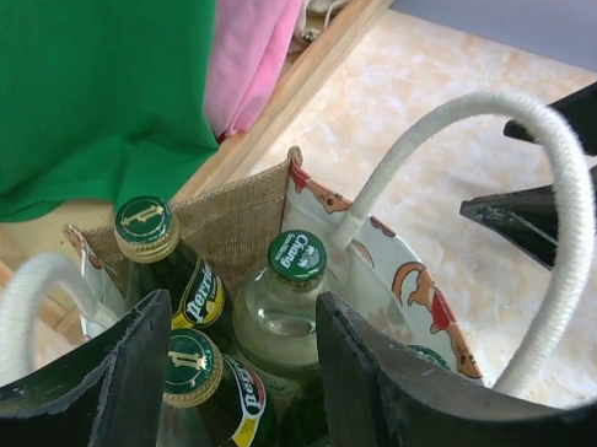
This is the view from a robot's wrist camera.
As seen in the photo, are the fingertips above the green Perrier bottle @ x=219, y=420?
yes
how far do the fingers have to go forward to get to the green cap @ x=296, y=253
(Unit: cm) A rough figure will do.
approx. 5 cm
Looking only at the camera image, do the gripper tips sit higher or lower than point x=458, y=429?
higher
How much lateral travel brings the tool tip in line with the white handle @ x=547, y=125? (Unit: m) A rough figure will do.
0.10 m right
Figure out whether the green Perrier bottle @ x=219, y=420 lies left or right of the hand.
left
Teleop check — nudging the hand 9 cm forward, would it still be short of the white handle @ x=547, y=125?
no
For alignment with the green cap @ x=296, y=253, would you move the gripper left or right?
right
